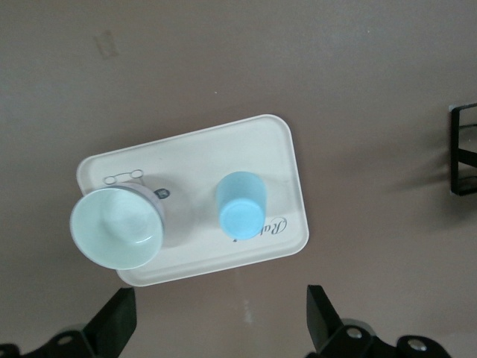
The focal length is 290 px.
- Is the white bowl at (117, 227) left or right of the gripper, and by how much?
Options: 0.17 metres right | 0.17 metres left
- 0.17 metres left
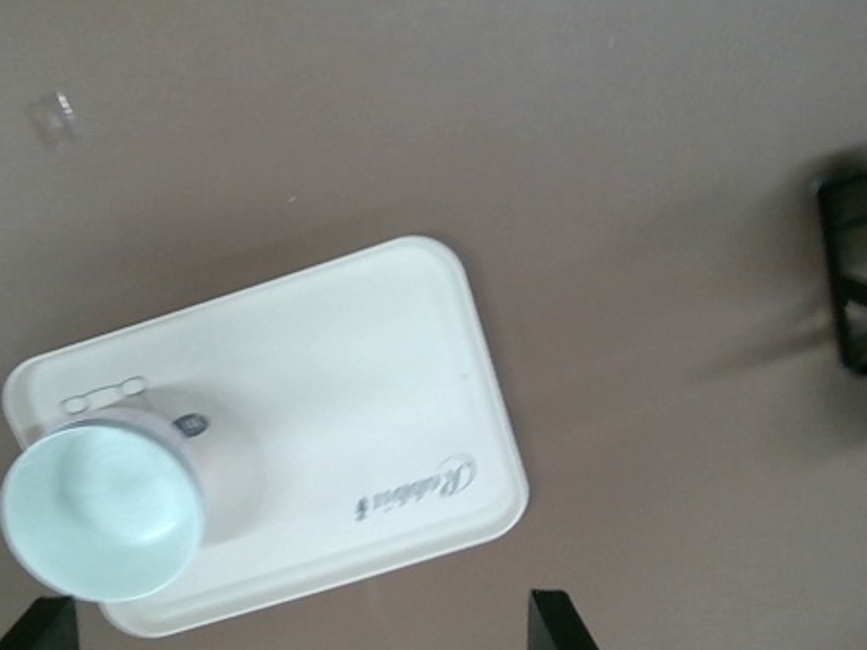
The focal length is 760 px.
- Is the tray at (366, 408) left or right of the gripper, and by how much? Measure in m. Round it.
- 0.02 metres right
